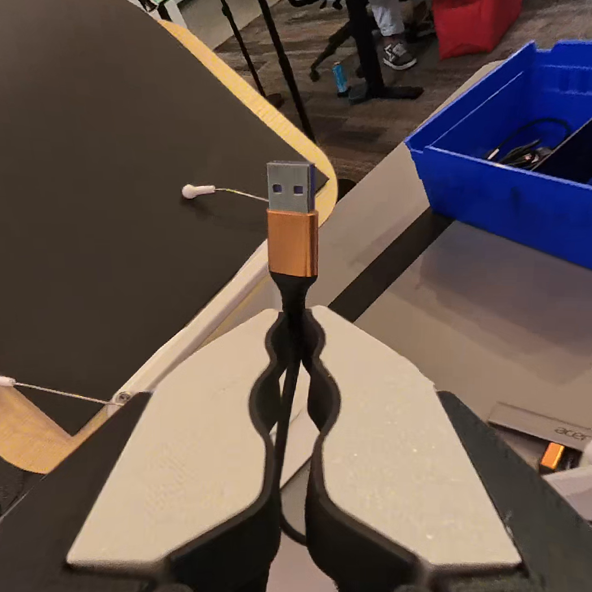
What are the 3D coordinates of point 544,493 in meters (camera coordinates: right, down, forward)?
(0.040, 0.032, 0.069)

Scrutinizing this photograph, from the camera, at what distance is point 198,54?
42.0cm

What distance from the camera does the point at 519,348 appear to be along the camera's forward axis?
414 millimetres

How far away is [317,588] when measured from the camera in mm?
328

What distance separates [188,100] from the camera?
0.402 m

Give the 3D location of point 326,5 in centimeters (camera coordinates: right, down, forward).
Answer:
(26.0, -244.1, 431.6)

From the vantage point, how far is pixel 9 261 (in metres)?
0.325

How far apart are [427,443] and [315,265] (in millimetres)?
64

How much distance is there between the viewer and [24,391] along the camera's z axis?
0.976ft

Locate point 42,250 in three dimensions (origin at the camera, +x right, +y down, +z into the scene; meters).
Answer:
(-0.182, -0.028, 0.332)

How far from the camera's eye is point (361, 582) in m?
0.064

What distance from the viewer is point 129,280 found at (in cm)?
33.8

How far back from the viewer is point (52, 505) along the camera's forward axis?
6.7cm
